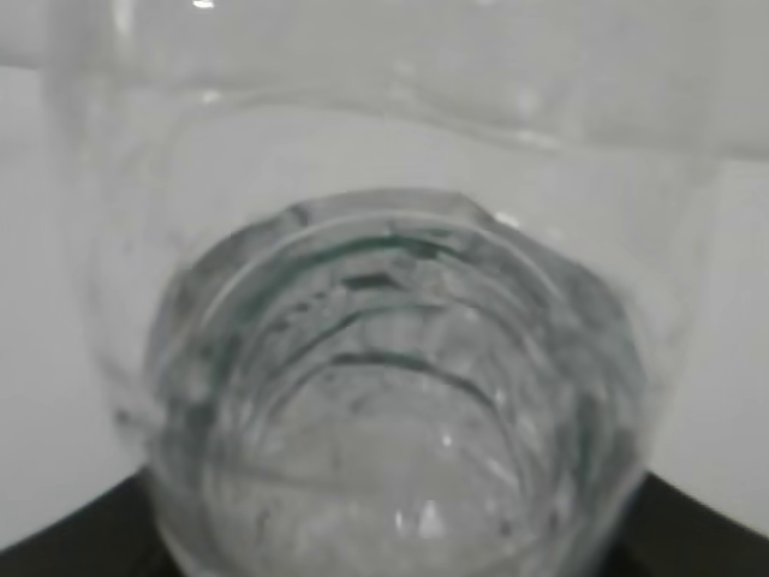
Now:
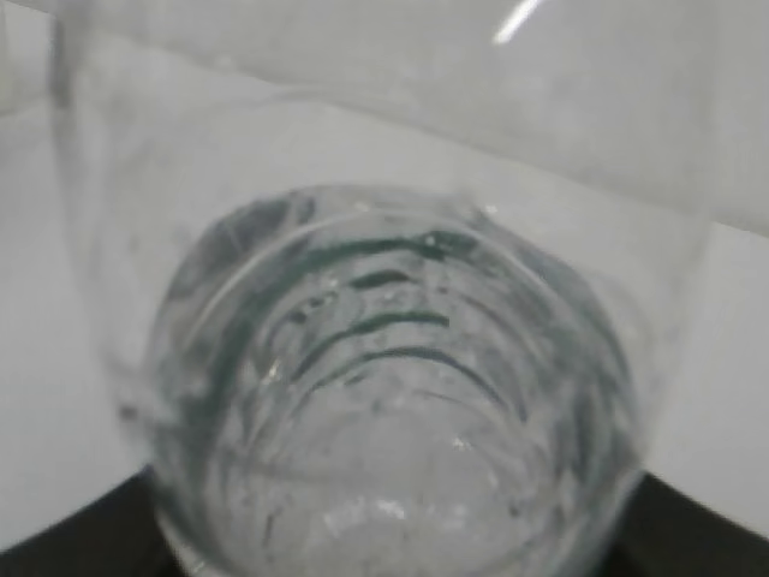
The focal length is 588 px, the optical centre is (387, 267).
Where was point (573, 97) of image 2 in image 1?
[544, 42]
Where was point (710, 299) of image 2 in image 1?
[745, 249]
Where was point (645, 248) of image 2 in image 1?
[656, 200]
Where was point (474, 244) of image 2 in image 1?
[450, 229]
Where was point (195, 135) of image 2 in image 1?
[120, 157]
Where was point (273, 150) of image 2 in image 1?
[210, 160]
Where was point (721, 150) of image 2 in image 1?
[726, 73]
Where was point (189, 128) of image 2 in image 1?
[113, 151]
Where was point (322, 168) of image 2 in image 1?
[267, 171]
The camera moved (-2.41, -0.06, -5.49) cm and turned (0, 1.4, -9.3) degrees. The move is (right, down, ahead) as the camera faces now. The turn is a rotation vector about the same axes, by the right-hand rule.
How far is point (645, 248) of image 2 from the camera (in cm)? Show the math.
Same point in image 1: (656, 200)
Lens distortion: small
Corrected for the turn = (656, 200) rotated by (0, -1.4, 9.3) degrees = (646, 243)
Shift in y = 243 - 248 = -5 px, too small to triangulate
Depth ≈ 36.3 cm
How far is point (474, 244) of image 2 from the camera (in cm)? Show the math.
Same point in image 1: (450, 229)
Lens distortion: small
Corrected for the turn = (450, 229) rotated by (0, -1.4, 9.3) degrees = (441, 239)
Shift in x = 441 - 474 = -33 px
Pixels from centre = 441 - 387 = 54 px
Depth = (focal length * move right - pixels from centre * move ahead) / shift = (588 * (-2.41) - 54 * (-5.49)) / (-33) = (-1417.08 - (-296.46)) / (-33) = -1120.62 / (-33) = 34.0 cm
